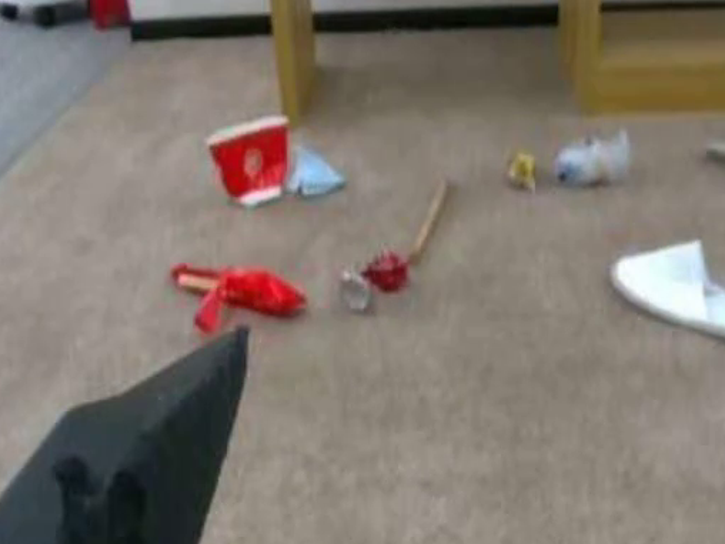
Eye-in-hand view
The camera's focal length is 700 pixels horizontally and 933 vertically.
please estimate depth for pixel (246, 16)
Use m.

~2.205 m

i need the depth for pixel (407, 396)
Use m.

~0.908 m

Estimate how far pixel (470, 300) lies from pixel (246, 16) in the physical scene. Use m.

~1.390 m

Between pixel (504, 369) and pixel (484, 40), how far is it in m?

~1.264 m

Q: distance between pixel (14, 274) and pixel (557, 323) in m?

~0.900 m

Depth-wise, pixel (470, 300) or pixel (14, 274): which comes first?

Pixel (470, 300)

What depth does the camera see pixel (484, 40) at in m?

~2.029 m

